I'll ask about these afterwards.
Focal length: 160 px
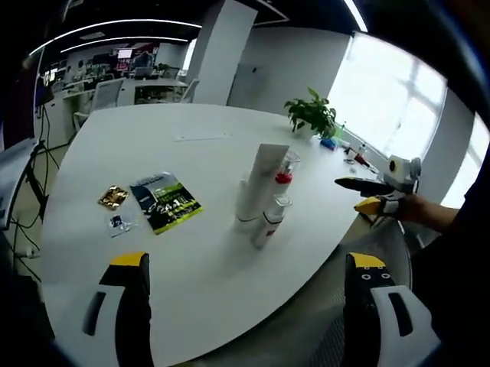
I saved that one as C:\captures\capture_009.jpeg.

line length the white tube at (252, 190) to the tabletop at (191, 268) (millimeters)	166
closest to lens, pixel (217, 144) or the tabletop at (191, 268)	tabletop at (191, 268)
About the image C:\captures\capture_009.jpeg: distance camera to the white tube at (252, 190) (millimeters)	260
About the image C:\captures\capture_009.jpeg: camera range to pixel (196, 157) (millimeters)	486
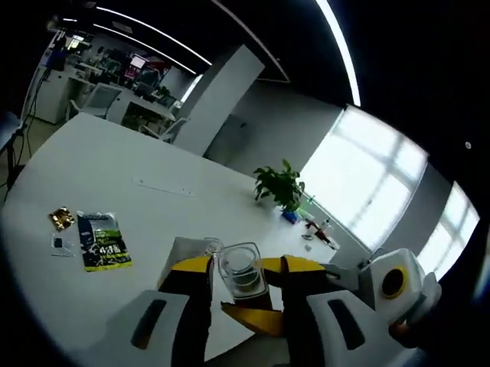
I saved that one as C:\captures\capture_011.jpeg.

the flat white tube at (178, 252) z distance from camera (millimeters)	199
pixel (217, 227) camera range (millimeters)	609
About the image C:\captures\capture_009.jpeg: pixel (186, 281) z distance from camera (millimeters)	206
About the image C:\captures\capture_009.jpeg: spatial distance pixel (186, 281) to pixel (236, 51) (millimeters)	3370
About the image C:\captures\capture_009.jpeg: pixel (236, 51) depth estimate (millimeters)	2301
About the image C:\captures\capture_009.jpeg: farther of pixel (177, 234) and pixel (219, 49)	pixel (219, 49)
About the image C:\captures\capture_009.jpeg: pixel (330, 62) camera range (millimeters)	1883
